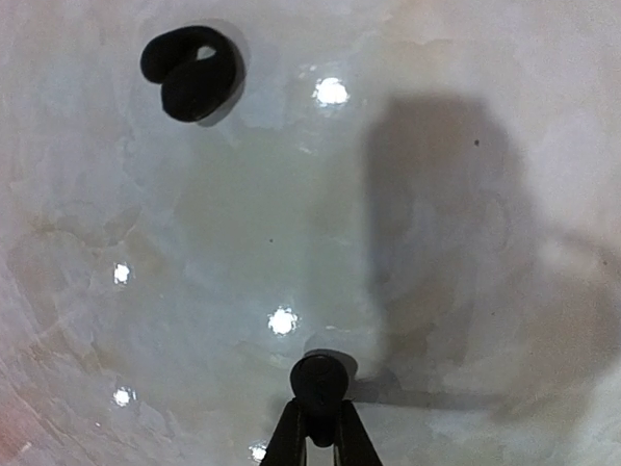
**Question:** Point (314, 130) is how far from the camera, in m?
**Answer:** 0.084 m.

**Question:** Work out how far point (454, 282) is from the camera's viewpoint. (in m)
**Answer:** 0.086 m.

**Question:** What's the camera depth reading for point (603, 105), in m?
**Answer:** 0.066 m.

**Question:** What distance separates point (454, 282) from point (267, 324), in m?
**Answer:** 0.053 m.

**Question:** How far away does point (45, 259) sit from the point where this was shot, in m?
**Answer:** 0.115 m.

